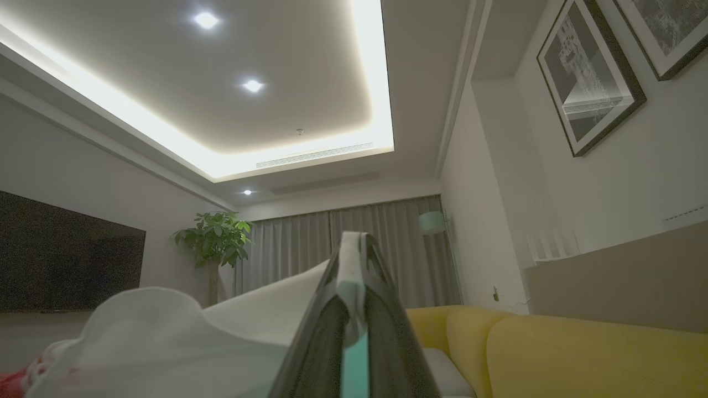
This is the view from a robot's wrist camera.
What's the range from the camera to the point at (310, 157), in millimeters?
3167
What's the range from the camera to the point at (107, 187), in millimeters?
2299
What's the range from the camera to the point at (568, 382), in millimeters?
569
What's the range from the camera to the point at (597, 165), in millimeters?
1151
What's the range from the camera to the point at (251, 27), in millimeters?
1739
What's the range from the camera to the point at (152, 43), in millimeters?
1771
